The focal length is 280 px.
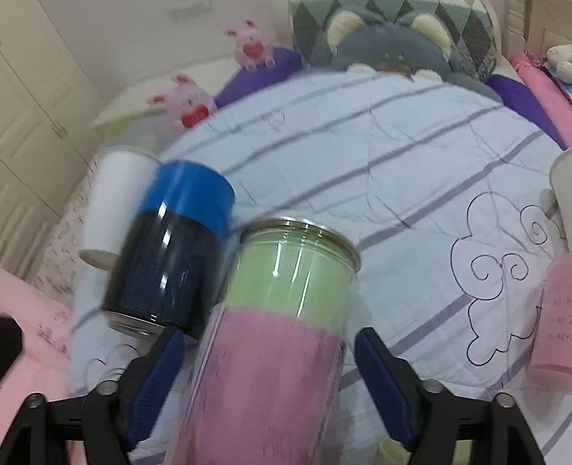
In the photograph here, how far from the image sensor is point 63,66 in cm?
108.8

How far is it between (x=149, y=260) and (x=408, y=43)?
79.7 centimetres

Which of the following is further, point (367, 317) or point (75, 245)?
point (75, 245)

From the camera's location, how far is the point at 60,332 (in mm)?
490

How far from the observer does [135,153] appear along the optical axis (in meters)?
0.195

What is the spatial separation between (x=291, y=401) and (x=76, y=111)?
197.9cm

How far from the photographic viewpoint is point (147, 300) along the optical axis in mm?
127

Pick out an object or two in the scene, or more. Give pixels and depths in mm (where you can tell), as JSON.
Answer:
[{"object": "green-and-pink clear cup", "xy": [273, 366]}, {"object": "blue-and-black cup", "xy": [173, 257], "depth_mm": 143}]

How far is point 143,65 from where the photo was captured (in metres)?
1.204

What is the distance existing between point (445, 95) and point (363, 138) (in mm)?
144

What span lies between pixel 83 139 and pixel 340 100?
181.9 cm

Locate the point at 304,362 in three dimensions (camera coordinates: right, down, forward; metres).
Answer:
(0.007, 0.048, 0.095)

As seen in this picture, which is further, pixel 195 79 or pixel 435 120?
pixel 195 79

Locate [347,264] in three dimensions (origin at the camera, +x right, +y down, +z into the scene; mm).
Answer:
(29, 14, 128)

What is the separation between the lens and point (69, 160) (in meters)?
1.329

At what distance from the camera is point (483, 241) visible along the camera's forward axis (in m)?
0.163

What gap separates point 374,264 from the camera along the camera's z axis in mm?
172
